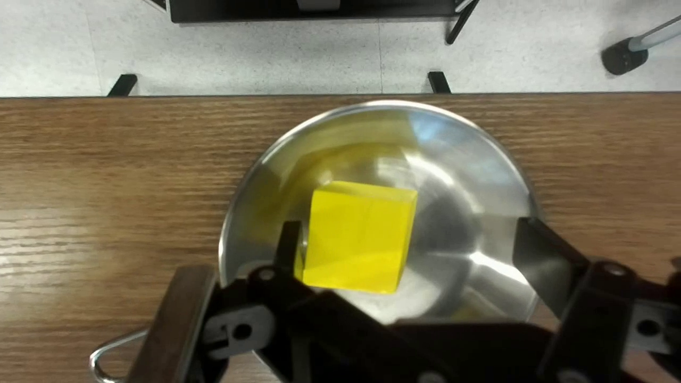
Input: For this image, determine the depth of the bright yellow block at column 363, row 213.
A: 15.4 cm B: 9.3 cm C: 5.7 cm
Output: A: 15.4 cm
Input: Ignore everything else; how wide is the bright yellow block at column 363, row 213?
A: 6.9 cm B: 4.1 cm
Output: B: 4.1 cm
